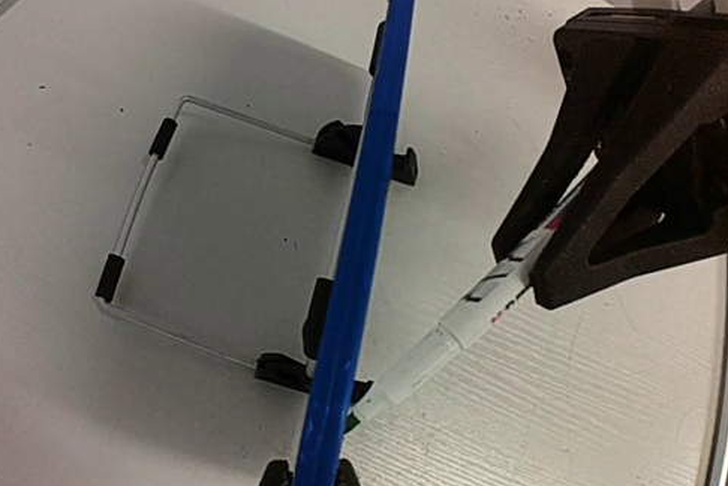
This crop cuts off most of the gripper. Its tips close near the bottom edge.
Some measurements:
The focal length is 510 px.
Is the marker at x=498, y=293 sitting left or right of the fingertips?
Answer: Right.
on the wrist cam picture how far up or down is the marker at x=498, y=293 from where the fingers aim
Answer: Up 2.0 cm.
